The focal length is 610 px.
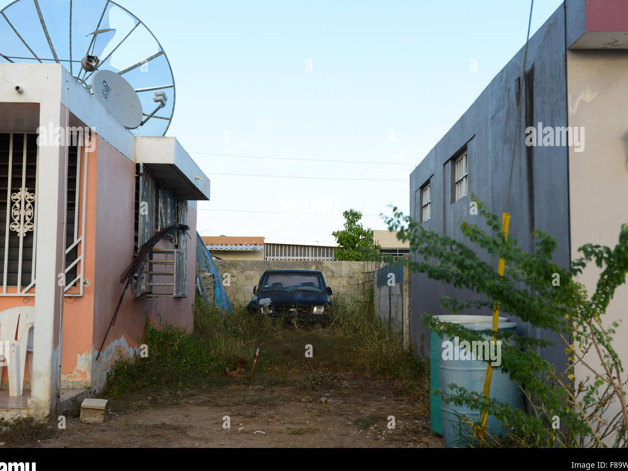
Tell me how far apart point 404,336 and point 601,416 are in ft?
18.1

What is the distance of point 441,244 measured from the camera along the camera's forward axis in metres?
3.89

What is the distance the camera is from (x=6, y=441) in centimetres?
475

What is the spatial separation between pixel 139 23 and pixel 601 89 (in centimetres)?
607

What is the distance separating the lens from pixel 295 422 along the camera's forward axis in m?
5.76

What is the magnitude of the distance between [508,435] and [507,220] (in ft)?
5.08

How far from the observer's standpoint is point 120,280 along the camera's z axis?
24.2 feet

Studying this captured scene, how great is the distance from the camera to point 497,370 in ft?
15.1

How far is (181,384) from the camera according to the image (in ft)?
24.0

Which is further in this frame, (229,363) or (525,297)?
(229,363)

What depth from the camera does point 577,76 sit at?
174 inches

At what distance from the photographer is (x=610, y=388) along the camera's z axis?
4.30 meters

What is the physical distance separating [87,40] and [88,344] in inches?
157

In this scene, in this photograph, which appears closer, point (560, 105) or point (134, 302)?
point (560, 105)

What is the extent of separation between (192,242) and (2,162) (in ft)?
18.1

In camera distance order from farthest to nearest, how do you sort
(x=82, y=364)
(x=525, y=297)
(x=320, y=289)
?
(x=320, y=289)
(x=82, y=364)
(x=525, y=297)

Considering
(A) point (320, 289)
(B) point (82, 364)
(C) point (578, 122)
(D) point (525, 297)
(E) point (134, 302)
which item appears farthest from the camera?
(A) point (320, 289)

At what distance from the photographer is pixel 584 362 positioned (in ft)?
13.0

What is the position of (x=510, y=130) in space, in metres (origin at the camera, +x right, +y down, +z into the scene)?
(1.76, -0.94, 5.48)

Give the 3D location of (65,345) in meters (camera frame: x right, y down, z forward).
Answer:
(-2.53, 1.11, 6.21)

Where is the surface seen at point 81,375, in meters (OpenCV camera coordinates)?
(-2.36, 1.42, 6.21)

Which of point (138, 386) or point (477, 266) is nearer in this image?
point (477, 266)
